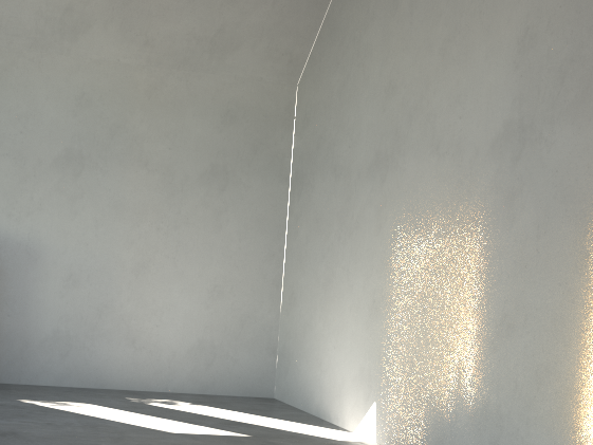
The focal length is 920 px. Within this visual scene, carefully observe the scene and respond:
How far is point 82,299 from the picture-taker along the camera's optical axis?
6.46m

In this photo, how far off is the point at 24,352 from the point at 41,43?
2.18 metres

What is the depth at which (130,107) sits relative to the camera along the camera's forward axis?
664 cm

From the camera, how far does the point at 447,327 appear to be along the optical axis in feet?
15.9

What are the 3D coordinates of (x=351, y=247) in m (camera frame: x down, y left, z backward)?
(0.16, -0.33, -5.98)

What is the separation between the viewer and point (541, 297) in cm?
418

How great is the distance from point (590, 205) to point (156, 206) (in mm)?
3473

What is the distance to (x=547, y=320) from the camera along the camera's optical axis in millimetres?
4137

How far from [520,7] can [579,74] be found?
593mm

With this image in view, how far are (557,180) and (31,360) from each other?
382 centimetres

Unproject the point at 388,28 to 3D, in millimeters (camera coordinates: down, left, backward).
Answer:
(-1154, -539, -5803)

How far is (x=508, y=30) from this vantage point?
4.63 metres

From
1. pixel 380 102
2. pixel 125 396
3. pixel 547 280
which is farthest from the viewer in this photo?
pixel 125 396

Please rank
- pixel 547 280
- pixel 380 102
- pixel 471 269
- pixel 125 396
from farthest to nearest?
pixel 125 396 > pixel 380 102 > pixel 471 269 > pixel 547 280

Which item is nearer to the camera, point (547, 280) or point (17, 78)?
point (547, 280)

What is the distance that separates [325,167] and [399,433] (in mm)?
2044

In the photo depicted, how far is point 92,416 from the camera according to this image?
17.1ft

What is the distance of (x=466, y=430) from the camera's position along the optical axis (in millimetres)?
4595

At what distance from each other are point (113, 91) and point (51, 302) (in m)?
1.59

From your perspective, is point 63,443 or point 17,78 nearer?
point 63,443

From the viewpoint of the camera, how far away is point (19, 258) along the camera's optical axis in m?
6.31

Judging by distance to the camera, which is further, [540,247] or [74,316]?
[74,316]

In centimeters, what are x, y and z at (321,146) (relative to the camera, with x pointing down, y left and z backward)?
(-52, -17, -658)
